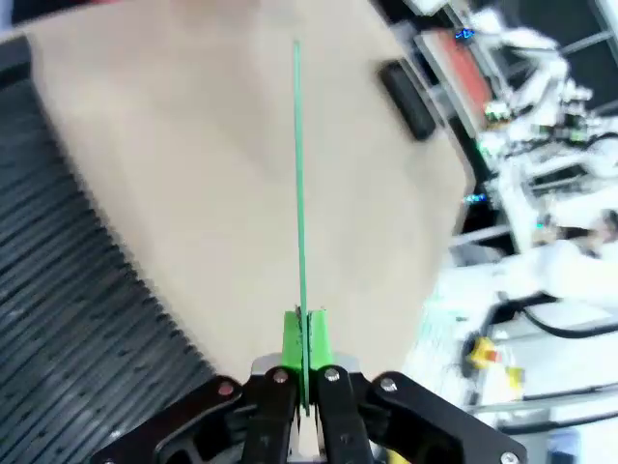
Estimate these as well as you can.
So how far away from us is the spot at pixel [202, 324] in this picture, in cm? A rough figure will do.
28
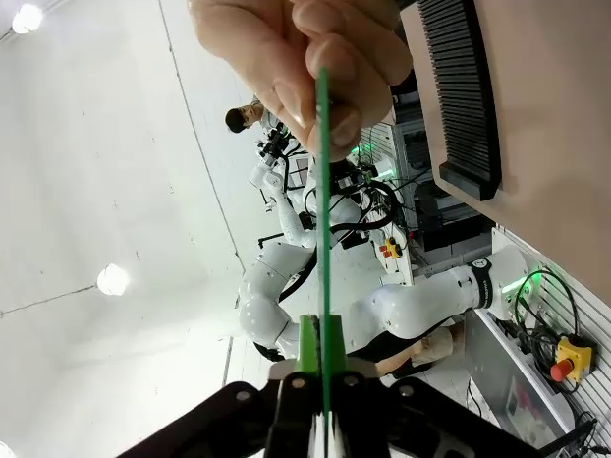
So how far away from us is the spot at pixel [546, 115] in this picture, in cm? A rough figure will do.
39
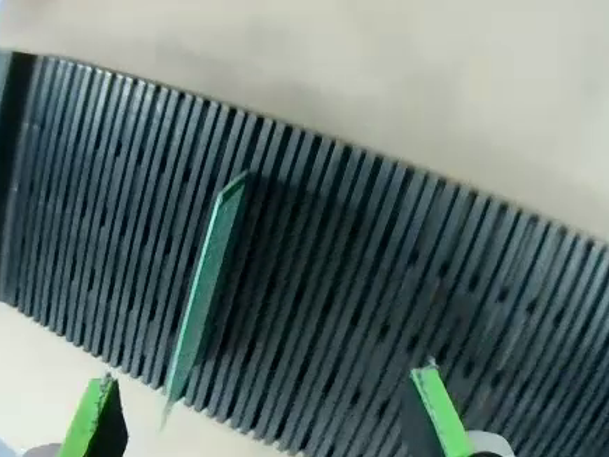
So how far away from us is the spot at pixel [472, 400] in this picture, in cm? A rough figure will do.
25
